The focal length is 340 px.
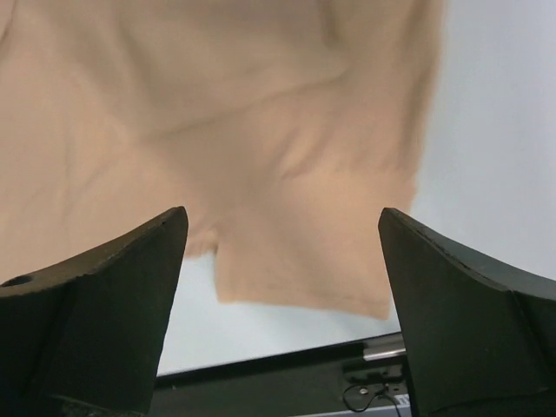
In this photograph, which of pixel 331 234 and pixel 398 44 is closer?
pixel 398 44

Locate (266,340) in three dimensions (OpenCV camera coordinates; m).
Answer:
(-0.017, 0.137, 0.357)

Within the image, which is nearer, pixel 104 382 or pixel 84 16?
pixel 104 382

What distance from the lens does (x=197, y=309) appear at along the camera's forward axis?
1.123 ft

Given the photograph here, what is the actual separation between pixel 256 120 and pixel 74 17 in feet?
0.435

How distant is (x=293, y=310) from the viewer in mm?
331

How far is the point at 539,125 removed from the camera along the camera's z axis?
22.1 centimetres

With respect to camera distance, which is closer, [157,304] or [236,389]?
[157,304]

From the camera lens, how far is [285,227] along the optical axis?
282 millimetres

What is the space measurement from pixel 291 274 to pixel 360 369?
0.474 feet

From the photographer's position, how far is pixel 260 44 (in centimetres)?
21.2

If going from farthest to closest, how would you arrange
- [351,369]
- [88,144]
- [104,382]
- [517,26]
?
[351,369], [88,144], [517,26], [104,382]

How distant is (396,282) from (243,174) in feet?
0.529

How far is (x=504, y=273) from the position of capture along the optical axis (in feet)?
0.252

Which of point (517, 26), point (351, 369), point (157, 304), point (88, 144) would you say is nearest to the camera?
point (157, 304)

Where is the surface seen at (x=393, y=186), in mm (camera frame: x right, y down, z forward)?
(83, -18, 254)

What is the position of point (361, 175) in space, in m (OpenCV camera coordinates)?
(0.059, -0.026, 0.252)

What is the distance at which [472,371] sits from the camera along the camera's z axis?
0.077 metres

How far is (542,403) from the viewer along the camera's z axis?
0.056 meters

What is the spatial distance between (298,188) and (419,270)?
16.2cm

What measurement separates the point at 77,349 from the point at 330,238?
0.759 ft

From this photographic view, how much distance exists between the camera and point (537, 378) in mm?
57

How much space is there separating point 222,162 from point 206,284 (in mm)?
130
